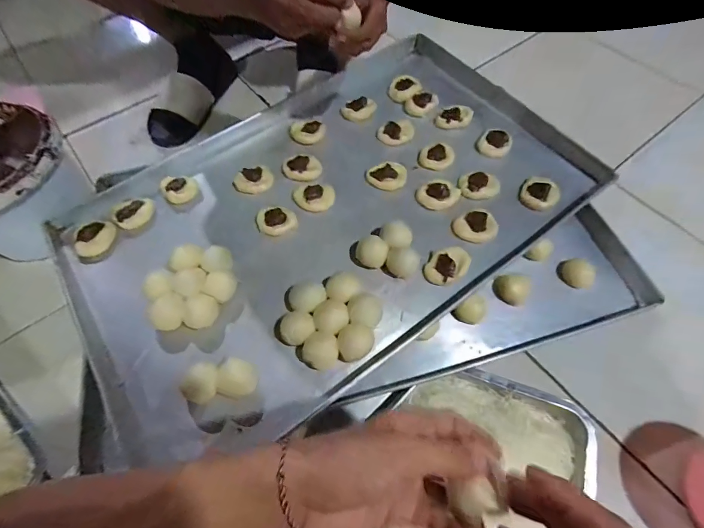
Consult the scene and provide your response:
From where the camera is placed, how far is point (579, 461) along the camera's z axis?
17.91 inches

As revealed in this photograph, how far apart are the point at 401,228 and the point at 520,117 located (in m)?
0.326

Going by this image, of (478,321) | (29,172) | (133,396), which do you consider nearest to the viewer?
(133,396)

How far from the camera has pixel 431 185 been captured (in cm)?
54.5

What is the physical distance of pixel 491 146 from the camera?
1.895 ft

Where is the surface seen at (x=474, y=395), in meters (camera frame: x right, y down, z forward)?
(0.169, 0.181, 0.506)

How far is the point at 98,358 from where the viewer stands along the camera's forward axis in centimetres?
44.3

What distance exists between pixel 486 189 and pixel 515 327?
20.1 centimetres

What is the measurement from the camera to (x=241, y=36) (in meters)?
0.882

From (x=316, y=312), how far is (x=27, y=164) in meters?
0.484

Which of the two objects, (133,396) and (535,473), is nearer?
(535,473)

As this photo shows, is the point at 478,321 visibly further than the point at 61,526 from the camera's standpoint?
Yes

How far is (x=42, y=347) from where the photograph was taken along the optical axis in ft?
1.857

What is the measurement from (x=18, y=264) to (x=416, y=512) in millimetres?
796

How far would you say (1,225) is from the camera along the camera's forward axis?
616 mm

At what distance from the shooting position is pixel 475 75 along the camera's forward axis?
664mm

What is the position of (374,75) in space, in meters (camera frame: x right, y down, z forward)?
(0.041, -0.343, 0.667)

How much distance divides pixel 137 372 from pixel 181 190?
26.6 cm

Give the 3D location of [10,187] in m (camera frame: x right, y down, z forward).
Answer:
(-0.491, -0.110, 0.527)

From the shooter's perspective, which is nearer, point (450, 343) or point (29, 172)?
point (450, 343)

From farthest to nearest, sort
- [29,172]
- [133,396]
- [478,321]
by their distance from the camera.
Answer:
1. [29,172]
2. [478,321]
3. [133,396]

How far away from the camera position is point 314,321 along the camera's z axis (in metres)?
0.440

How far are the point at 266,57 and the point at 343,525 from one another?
96.4 centimetres
